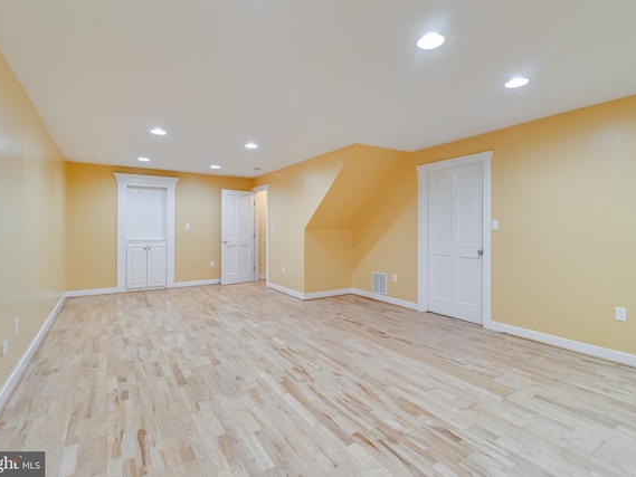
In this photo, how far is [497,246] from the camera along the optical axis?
3.70 m

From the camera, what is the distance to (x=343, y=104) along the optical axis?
2944 mm

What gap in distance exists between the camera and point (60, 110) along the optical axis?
3159 millimetres

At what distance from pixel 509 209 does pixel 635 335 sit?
1.58 metres

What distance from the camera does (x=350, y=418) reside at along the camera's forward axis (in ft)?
6.69

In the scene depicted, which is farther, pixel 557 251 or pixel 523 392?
pixel 557 251

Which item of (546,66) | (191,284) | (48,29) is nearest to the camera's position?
(48,29)

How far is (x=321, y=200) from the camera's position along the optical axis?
16.1 feet

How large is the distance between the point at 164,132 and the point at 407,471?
401 centimetres

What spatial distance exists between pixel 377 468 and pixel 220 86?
2805 mm

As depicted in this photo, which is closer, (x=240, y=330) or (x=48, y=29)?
(x=48, y=29)

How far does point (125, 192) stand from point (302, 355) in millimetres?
4975

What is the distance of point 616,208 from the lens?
9.27 feet

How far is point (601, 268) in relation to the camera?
2913mm

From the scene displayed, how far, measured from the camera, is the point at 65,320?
4.27 metres

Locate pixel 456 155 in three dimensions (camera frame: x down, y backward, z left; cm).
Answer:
(-108, -411, -181)

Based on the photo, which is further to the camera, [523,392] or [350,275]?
[350,275]

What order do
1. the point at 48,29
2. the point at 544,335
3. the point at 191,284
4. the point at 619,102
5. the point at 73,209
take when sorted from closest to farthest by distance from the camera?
1. the point at 48,29
2. the point at 619,102
3. the point at 544,335
4. the point at 73,209
5. the point at 191,284

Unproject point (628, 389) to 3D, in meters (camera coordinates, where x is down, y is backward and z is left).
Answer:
(1.14, -2.35, -2.35)

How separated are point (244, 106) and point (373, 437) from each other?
2.84m

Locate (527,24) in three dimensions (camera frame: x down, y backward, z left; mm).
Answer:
(-1215, -1778, -1184)

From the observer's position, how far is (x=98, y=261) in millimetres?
5844

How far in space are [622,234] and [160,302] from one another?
5.97 meters
